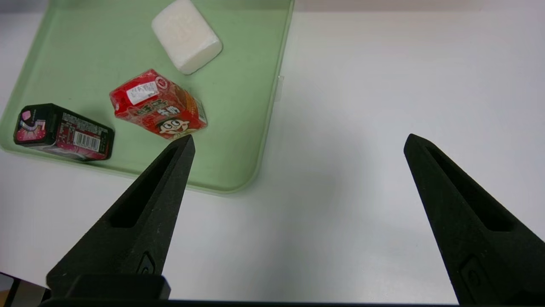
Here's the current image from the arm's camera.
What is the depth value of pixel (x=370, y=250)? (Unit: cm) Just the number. 24.9
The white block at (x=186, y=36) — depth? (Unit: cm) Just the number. 31.9
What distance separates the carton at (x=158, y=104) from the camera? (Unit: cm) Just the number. 24.3
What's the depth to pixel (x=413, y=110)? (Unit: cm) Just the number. 27.0
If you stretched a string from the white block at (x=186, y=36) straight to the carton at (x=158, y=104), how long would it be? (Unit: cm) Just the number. 12.0
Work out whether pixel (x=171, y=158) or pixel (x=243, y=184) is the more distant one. pixel (x=243, y=184)
